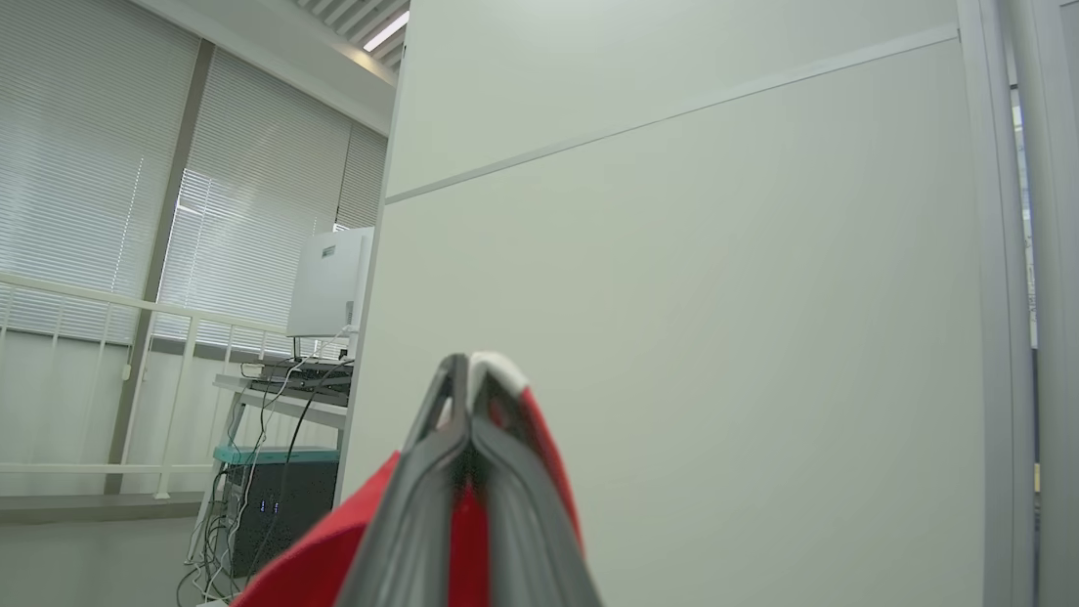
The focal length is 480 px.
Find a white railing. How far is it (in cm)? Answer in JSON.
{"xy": [186, 410], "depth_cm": 236.4}
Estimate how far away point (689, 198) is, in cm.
67.4
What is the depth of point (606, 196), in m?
0.754
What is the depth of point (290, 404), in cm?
132.8
